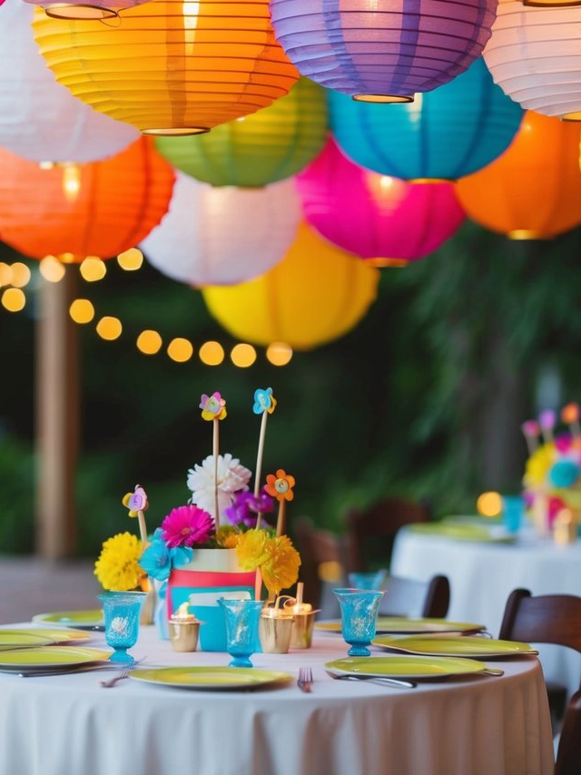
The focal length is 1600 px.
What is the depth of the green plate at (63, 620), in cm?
344.7
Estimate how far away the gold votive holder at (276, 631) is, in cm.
306.4
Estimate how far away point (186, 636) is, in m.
3.08
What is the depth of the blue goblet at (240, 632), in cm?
287.7
